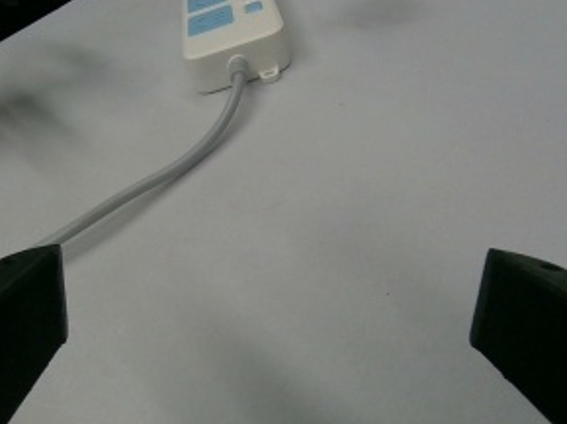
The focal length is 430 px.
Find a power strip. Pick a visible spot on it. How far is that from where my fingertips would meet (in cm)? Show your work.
Where the fingertips would meet: pixel (257, 259), depth ≈ 11.2 cm
Power strip: pixel (231, 20), depth ≈ 28.4 cm
Ahead = object depth - fingertip depth = 28.4 - 11.2 = 17.2 cm
Right of the fingertips ≈ -0.3 cm
Down from the fingertips ≈ -14.8 cm
Straight-line distance = √(ahead² + right² + down²) = √(17.2² + (-0.3)² + (-14.8)²) = 22.7 cm
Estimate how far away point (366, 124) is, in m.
0.224
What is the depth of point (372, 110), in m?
0.229
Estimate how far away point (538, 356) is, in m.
0.070
